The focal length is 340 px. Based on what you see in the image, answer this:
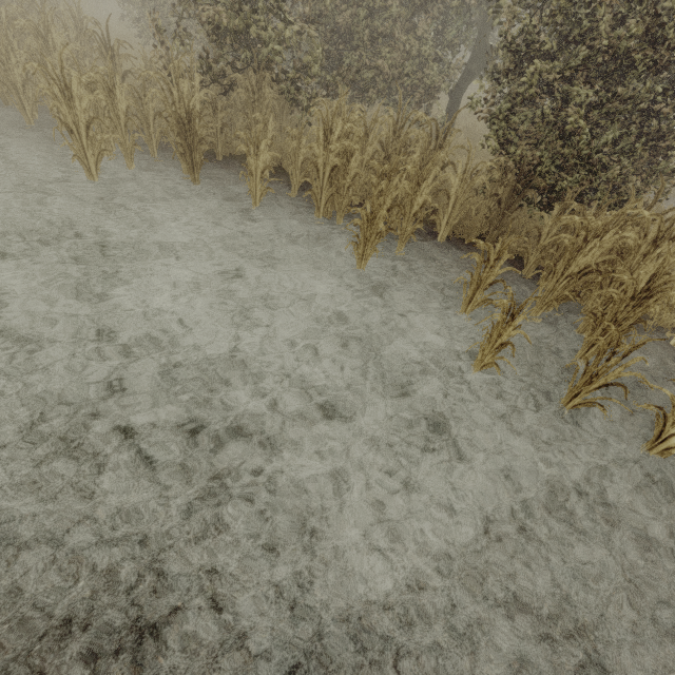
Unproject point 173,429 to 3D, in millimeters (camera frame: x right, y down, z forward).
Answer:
(-1489, 838, 3064)

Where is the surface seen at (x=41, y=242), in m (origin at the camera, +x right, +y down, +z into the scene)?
(-4.11, -1.32, 4.68)

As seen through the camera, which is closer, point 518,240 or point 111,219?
point 111,219

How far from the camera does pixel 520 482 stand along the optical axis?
321 centimetres

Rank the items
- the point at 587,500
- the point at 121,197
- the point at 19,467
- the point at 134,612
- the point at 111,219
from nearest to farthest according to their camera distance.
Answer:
the point at 134,612
the point at 19,467
the point at 587,500
the point at 111,219
the point at 121,197

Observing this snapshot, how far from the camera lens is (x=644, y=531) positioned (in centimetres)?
305

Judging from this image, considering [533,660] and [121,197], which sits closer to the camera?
[533,660]

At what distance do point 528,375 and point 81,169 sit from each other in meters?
8.45

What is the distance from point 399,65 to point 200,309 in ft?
29.1

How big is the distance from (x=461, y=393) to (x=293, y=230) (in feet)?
13.1

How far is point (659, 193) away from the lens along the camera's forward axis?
466cm

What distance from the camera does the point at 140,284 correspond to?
4391 millimetres

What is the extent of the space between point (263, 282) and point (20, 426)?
298 cm

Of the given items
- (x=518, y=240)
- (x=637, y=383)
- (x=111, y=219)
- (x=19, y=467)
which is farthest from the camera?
(x=518, y=240)

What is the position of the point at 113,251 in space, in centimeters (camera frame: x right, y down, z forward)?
(-318, -122, 479)

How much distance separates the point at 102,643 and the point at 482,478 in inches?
120

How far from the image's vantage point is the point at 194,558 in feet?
7.90

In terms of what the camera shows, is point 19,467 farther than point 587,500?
No

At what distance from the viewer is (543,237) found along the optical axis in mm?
5664

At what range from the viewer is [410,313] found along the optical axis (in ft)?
15.9

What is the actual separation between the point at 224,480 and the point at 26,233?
15.6 feet

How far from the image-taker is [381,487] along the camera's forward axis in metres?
2.98

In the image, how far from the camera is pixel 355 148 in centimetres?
537
